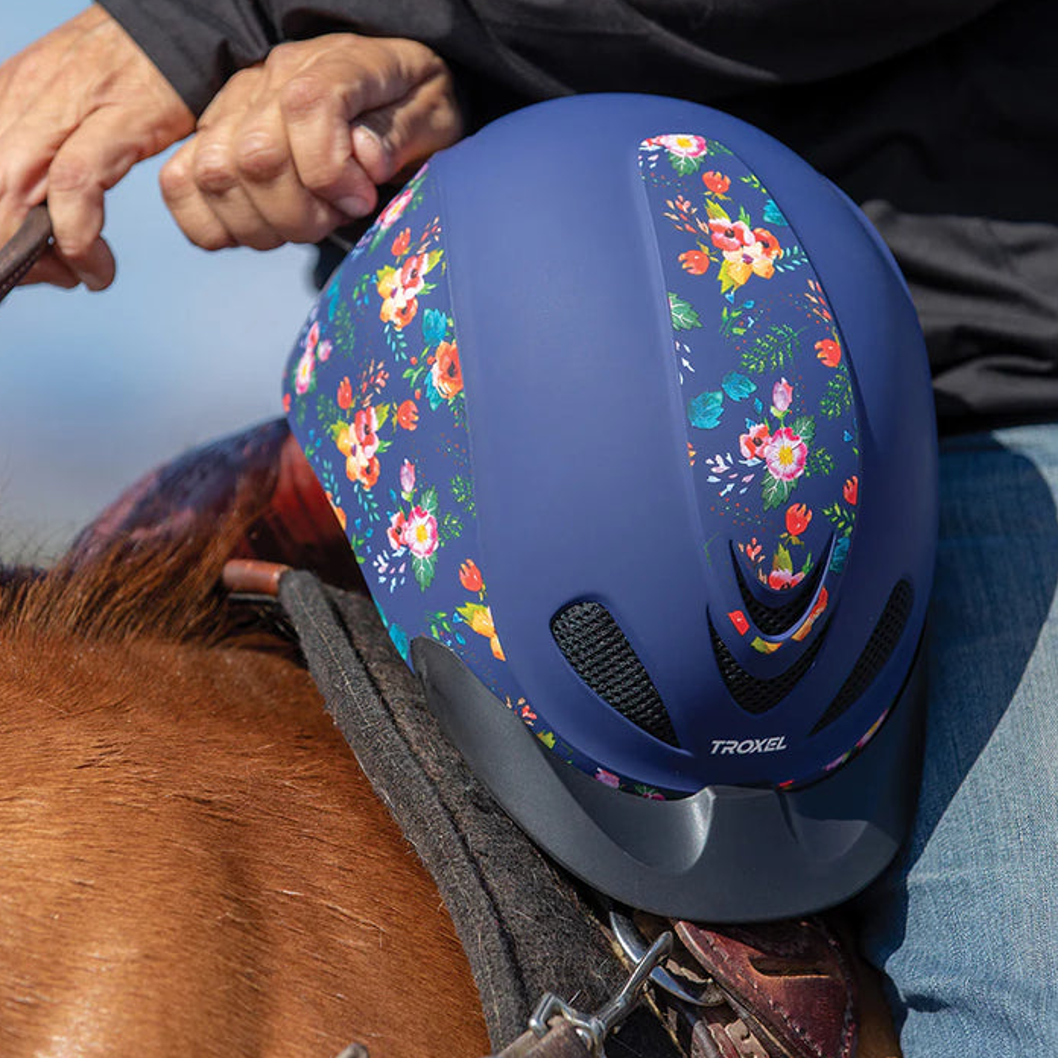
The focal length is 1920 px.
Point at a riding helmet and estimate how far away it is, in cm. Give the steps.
Position in the image: (643, 496)
Edges: (522, 113), (777, 915)
Span in the image = √((777 - 522)² + (915 - 113)²) = 842 px
True span ≈ 26.9 cm
Depth = focal length · true span / span in the image = 1920 · 26.9 / 842 = 61.3 cm
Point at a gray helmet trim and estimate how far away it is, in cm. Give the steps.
Position in the image: (700, 826)
Edges: (444, 730), (896, 848)
Span in the image = √((896 - 444)² + (848 - 730)²) = 467 px
True span ≈ 15.0 cm
Depth = focal length · true span / span in the image = 1920 · 15.0 / 467 = 61.7 cm
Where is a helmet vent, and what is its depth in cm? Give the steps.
Position in the image: (873, 652)
Edges: (818, 731), (911, 587)
Span in the image = √((911 - 818)² + (731 - 587)²) = 171 px
True span ≈ 5.7 cm
Depth = focal length · true span / span in the image = 1920 · 5.7 / 171 = 64.0 cm
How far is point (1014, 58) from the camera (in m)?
0.72
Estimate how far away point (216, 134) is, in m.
0.68
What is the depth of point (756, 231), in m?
0.62
